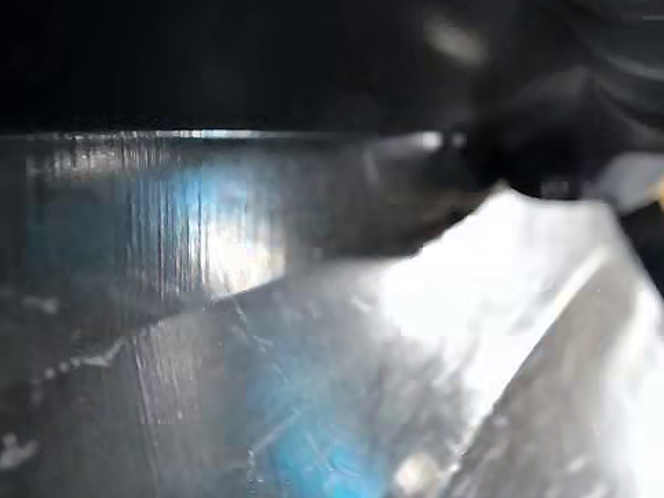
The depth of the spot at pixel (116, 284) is 0.07 metres.
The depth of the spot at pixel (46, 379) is 0.06 metres.
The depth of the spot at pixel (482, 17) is 0.06 metres.
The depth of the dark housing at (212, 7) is 0.06 metres.
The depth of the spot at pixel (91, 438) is 0.06 metres.
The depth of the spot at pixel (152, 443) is 0.07 metres.
